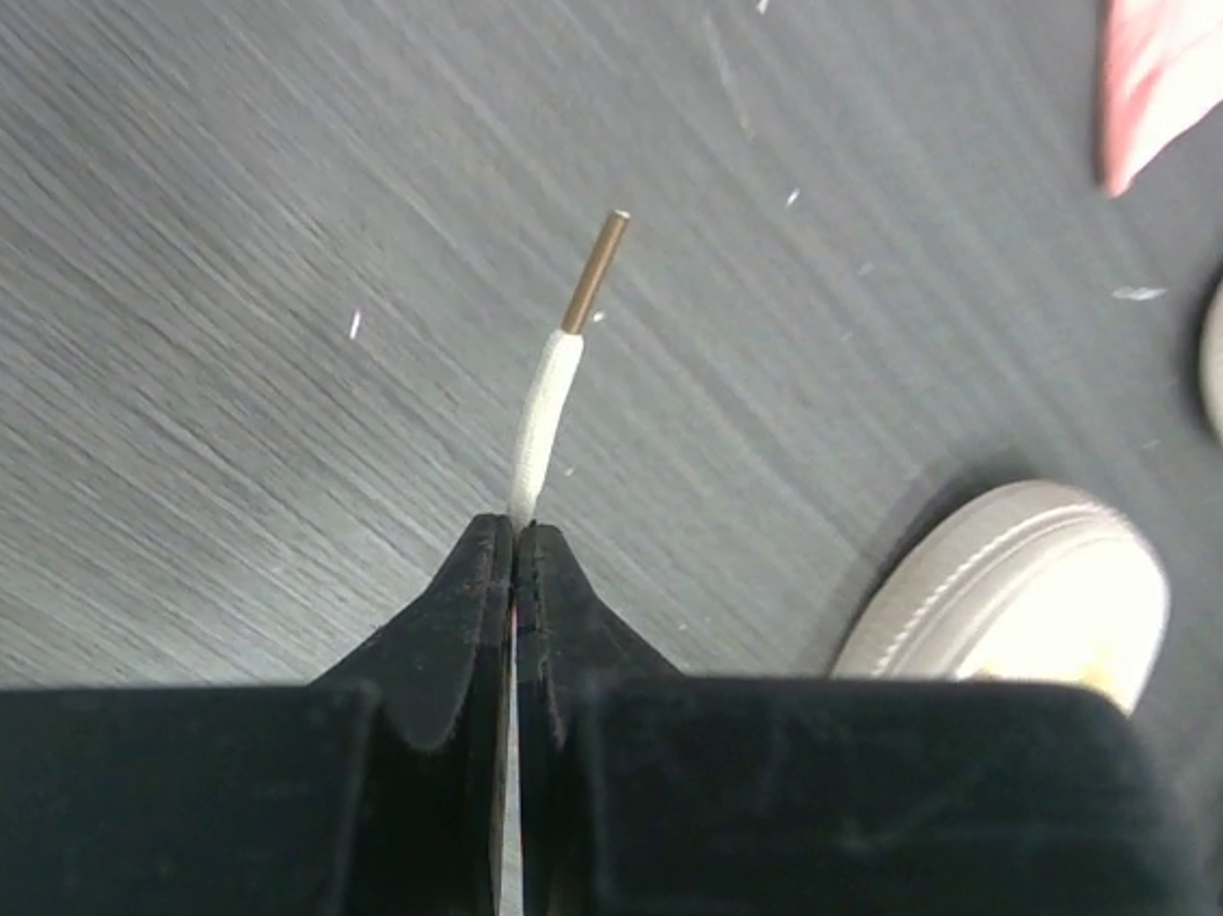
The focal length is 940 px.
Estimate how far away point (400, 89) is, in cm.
23.5
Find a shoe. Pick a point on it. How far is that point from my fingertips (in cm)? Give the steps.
Where the fingertips would meet: pixel (509, 547), depth ≈ 14.9 cm
Shoe: pixel (1025, 597), depth ≈ 28.6 cm
Ahead = object depth - fingertip depth = 28.6 - 14.9 = 13.7 cm
Right of the fingertips ≈ 15.7 cm
Down from the fingertips ≈ 3.2 cm
Straight-line distance = sqrt(ahead^2 + right^2 + down^2) = sqrt(13.7^2 + 15.7^2 + 3.2^2) = 21.1 cm
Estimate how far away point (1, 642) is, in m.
0.227
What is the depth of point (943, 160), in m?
0.299
